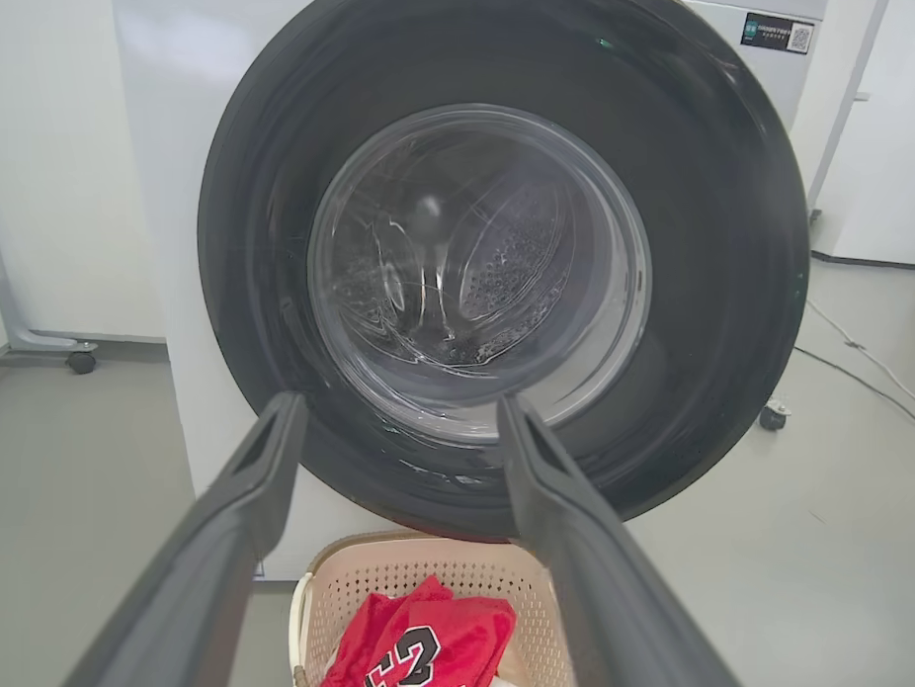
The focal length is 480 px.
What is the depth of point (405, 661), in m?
0.454
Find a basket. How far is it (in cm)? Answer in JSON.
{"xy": [384, 562], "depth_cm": 57.9}
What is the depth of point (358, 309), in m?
0.510
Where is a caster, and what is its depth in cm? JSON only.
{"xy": [81, 360], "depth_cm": 107.2}
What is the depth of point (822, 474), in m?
1.071
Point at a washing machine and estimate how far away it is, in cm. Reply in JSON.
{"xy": [472, 190], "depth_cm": 45.8}
